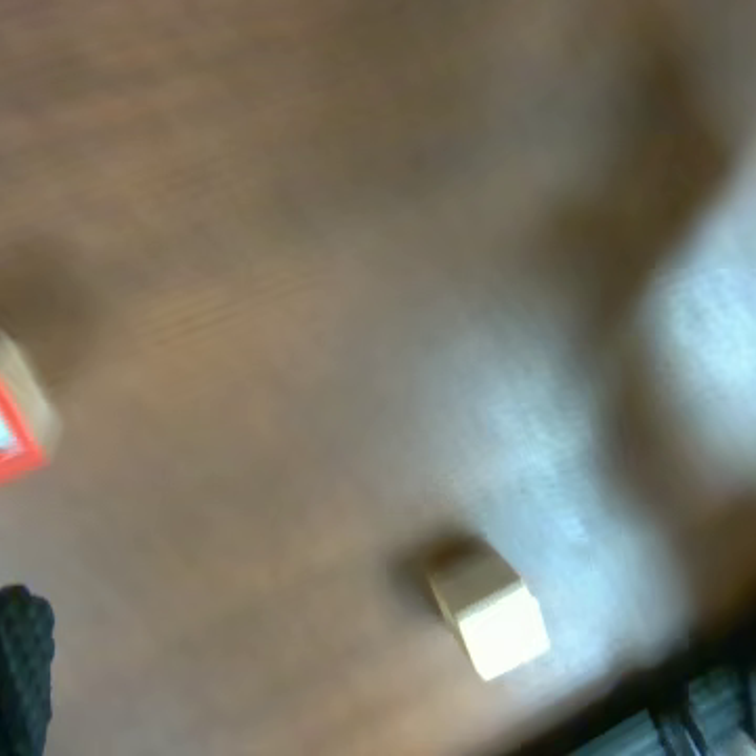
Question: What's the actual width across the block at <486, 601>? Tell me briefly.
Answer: About 1.3 in, judging by the image.

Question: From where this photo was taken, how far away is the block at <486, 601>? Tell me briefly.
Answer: It's 10.1 in away.

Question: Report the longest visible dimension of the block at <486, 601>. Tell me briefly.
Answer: About 1.8 in, I think.

